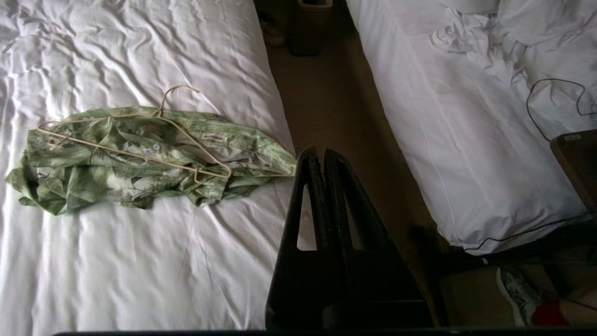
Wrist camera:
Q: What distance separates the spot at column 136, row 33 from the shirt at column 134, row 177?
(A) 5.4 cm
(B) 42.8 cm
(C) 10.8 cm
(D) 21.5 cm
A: (B)
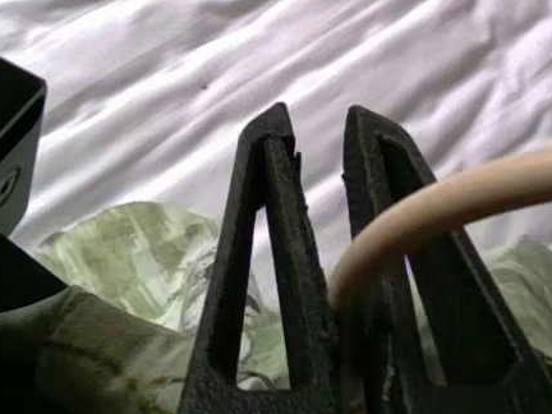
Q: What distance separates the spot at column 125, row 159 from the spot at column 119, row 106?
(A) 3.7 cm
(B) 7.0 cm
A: (A)
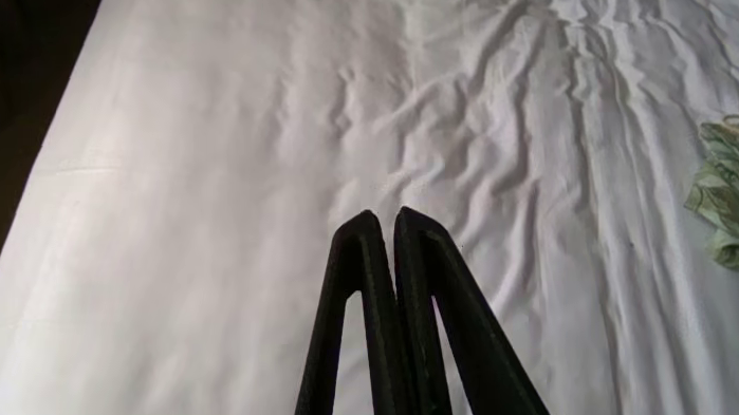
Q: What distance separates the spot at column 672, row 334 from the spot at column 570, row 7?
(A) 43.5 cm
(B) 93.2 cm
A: (A)
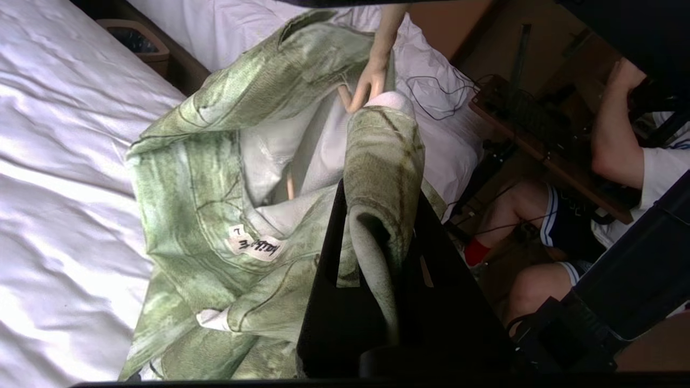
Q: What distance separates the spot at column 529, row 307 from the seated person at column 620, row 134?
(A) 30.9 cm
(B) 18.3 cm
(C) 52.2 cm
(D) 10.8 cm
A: (C)
